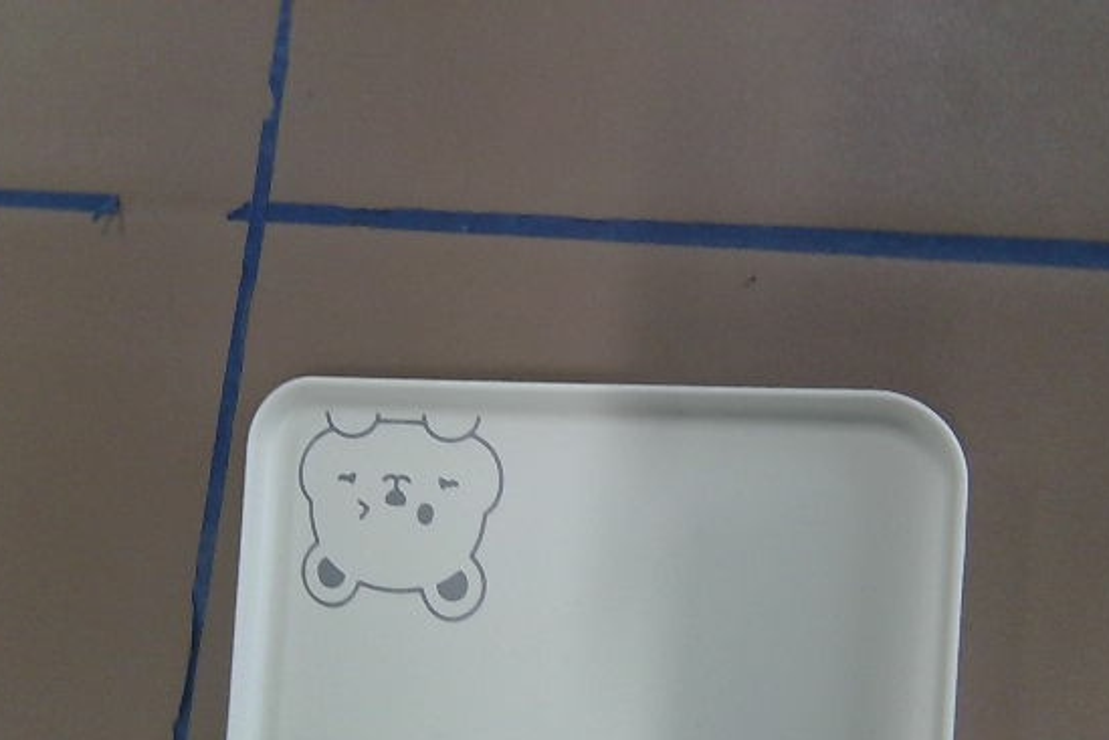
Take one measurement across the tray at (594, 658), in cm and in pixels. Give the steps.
Actual size ≈ 30.9 cm
Edge pixels: (235, 646), (952, 688)
Apparent size = sqrt((952 - 235)^2 + (688 - 646)^2) = 718 px
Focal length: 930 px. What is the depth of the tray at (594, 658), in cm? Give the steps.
Depth = focal length * actual size / apparent size = 930 * 30.9 / 718 = 40.0 cm
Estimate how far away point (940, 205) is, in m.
0.35
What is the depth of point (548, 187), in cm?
40.7
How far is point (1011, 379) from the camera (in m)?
0.34
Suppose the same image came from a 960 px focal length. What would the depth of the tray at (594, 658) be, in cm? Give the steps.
Depth = focal length * actual size / apparent size = 960 * 30.9 / 718 = 41.3 cm
